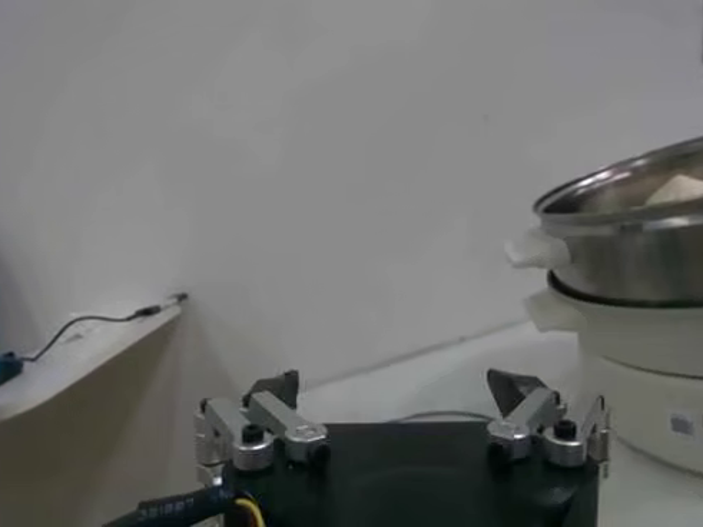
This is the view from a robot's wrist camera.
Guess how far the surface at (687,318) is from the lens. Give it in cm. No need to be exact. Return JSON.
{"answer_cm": 29}

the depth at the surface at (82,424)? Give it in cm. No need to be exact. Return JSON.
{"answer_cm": 83}

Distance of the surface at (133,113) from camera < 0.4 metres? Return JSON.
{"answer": false}

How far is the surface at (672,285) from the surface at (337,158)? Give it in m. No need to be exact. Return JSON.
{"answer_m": 0.52}

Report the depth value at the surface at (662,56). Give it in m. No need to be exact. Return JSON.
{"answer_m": 0.67}

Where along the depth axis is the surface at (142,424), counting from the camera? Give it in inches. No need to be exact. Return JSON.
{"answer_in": 32}

